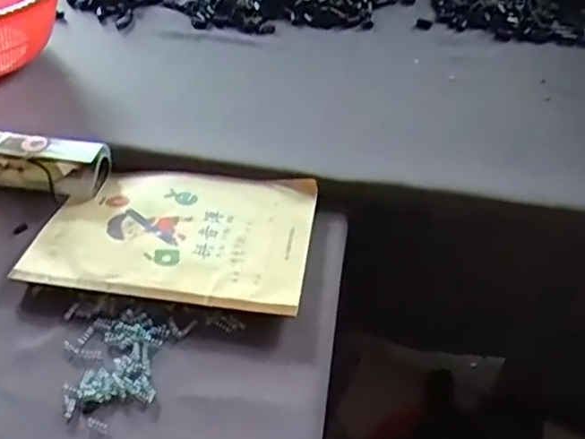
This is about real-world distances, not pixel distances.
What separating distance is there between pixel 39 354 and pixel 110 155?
19.9 cm

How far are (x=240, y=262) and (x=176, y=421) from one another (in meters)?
0.129

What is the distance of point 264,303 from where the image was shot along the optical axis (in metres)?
0.438

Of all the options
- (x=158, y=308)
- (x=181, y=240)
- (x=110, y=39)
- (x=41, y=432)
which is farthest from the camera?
(x=110, y=39)

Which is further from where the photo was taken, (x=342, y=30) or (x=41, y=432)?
(x=342, y=30)

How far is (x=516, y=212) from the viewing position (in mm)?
526

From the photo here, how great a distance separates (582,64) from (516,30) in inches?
3.65

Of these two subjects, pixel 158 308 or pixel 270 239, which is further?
pixel 270 239

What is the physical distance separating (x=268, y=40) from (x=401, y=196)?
299 mm

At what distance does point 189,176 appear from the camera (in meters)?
0.539

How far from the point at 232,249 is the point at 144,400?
136 mm

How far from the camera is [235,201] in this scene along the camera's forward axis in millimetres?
517

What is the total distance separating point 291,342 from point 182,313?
80mm

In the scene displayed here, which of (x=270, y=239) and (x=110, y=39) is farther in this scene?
(x=110, y=39)

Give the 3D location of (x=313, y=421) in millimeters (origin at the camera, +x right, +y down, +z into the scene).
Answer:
(13, 124, 385)

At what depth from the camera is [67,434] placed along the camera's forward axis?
1.221 feet

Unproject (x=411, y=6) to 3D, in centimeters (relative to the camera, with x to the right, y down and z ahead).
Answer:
(15.3, -27.3, 80.9)

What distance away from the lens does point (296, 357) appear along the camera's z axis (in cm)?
42.5

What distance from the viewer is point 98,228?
0.490m

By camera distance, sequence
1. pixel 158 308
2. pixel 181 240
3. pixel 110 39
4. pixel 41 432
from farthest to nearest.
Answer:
pixel 110 39 → pixel 181 240 → pixel 158 308 → pixel 41 432

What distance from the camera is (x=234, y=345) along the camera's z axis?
16.92 inches

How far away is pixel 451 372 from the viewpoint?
76.7cm

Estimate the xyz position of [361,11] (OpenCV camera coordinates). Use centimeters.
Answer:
(8.6, -26.1, 78.8)
